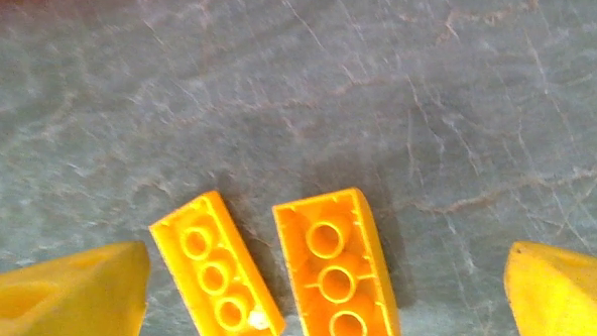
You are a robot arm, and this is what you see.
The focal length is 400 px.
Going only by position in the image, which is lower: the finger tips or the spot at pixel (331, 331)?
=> The spot at pixel (331, 331) is lower in the image.
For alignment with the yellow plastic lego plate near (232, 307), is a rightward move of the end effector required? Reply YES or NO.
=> NO
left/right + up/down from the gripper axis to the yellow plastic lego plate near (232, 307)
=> Move 4.0cm to the left and 7.2cm down.
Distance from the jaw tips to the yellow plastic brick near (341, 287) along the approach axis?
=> The yellow plastic brick near (341, 287) is 3.2cm ahead.
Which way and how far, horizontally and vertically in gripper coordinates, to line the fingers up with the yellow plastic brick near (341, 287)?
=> It's 0.5cm to the right and 4.6cm down.
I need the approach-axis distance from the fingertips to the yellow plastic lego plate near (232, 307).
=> The yellow plastic lego plate near (232, 307): 4.3cm.
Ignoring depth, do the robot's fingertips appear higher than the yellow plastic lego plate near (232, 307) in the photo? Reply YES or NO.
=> YES.
